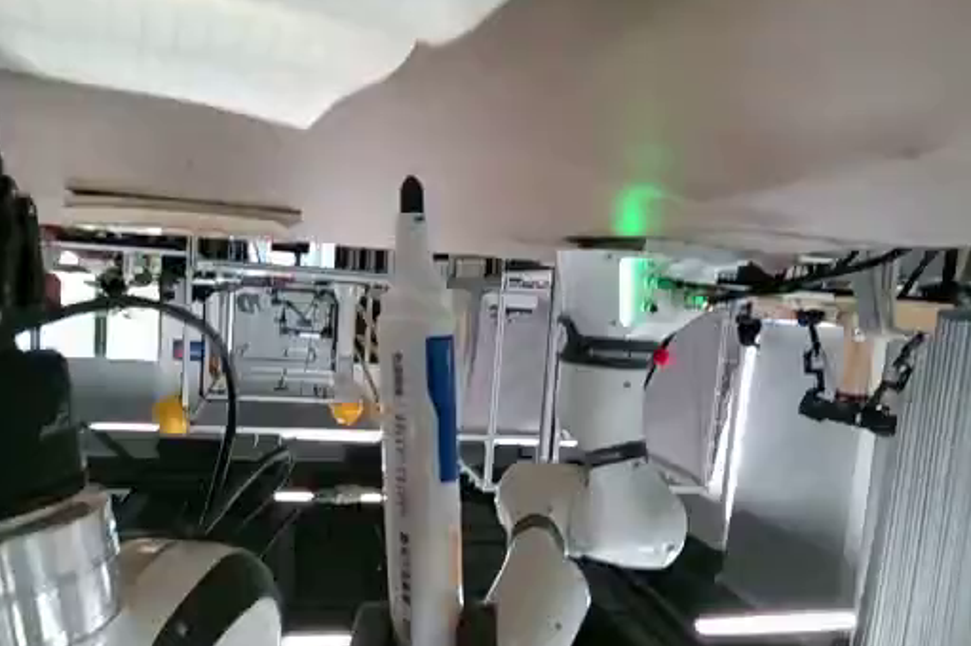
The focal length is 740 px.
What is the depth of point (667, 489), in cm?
88.1
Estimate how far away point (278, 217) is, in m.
0.78
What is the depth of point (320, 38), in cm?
19.4
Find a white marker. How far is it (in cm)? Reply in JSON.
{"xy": [426, 544], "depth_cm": 13.4}
